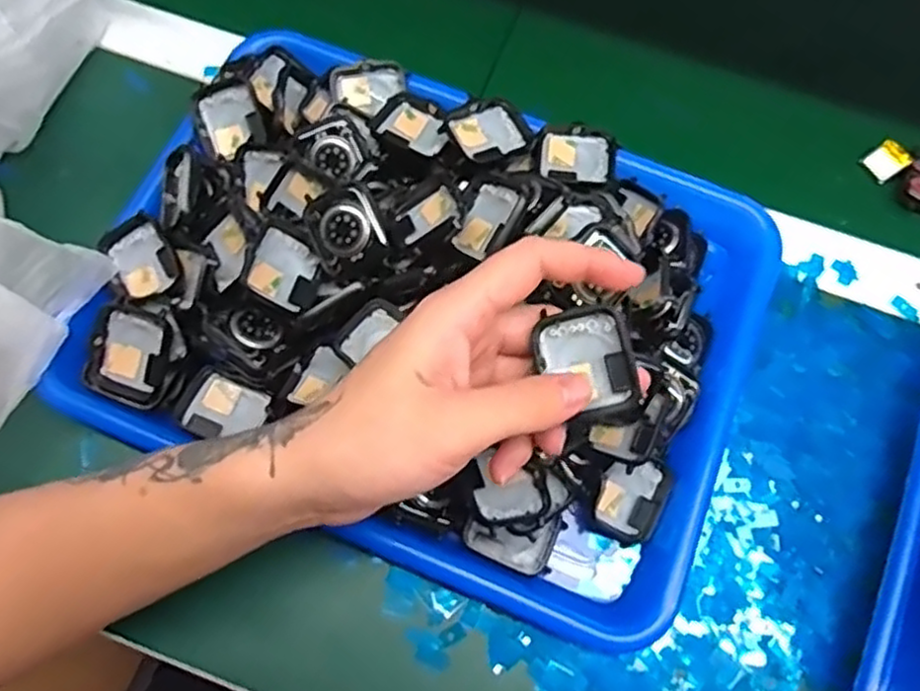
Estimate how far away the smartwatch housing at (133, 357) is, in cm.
34.5
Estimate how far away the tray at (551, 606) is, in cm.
35.8
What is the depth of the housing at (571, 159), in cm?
38.9
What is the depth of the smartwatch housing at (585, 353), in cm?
28.3
